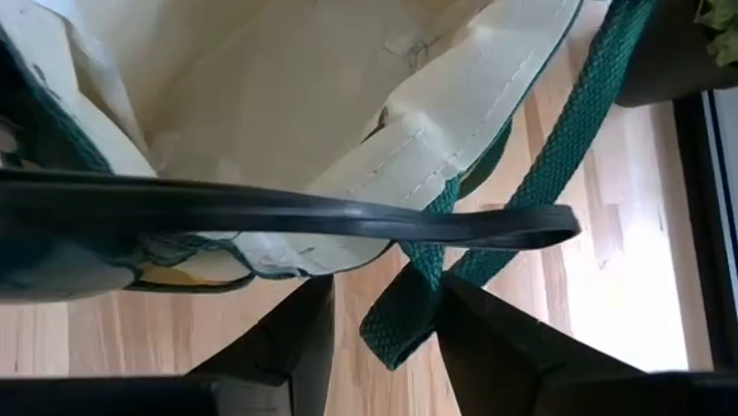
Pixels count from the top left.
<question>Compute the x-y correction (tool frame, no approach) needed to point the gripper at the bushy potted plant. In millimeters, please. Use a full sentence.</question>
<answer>Aligning the claw with the bushy potted plant in the tool frame takes 188 mm right and 59 mm up.</answer>
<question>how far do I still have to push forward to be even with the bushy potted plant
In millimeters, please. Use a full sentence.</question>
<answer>Only counting the approach direction, the bushy potted plant is forward of the fingertip plane by 160 mm.</answer>
